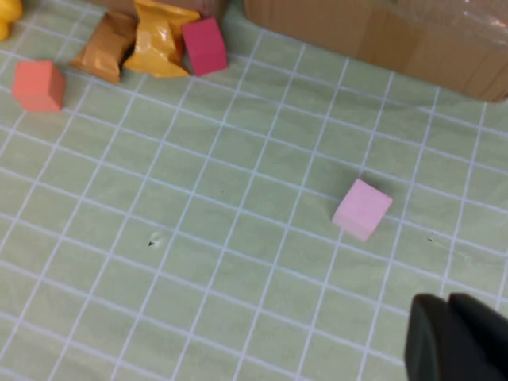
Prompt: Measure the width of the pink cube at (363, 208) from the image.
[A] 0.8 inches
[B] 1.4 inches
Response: B

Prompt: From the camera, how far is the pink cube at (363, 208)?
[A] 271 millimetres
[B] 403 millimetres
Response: B

